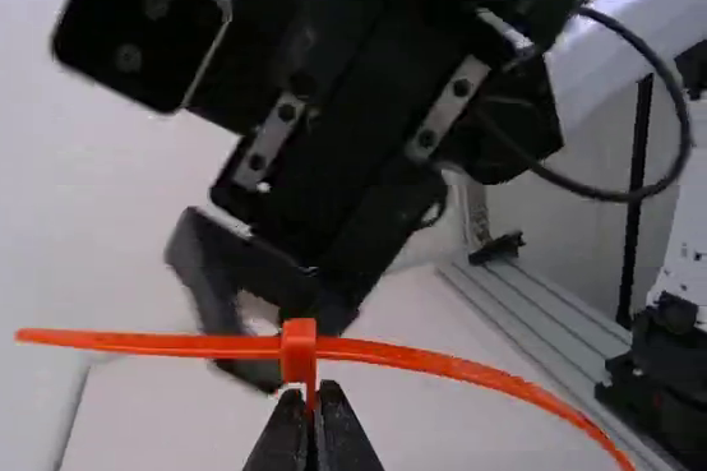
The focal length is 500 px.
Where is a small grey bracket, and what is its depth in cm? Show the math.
Location: (465, 84)
Opposite edges: (413, 159), (479, 61)
Apparent size = √((479 - 413)² + (159 - 61)²) = 118 px
Actual size ≈ 3.8 cm
Distance from the camera = focal length × actual size / apparent size = 500 × 3.8 / 118 = 16.1 cm
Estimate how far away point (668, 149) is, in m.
1.050
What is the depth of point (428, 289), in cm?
91.4
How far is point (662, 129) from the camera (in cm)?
102.7
